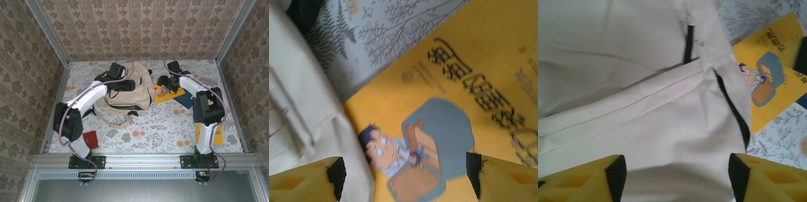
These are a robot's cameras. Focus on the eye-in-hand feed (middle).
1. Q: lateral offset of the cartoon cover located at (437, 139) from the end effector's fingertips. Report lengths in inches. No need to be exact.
It's 1 in to the right.
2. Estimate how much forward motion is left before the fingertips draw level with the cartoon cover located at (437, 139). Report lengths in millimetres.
Estimated 34 mm.
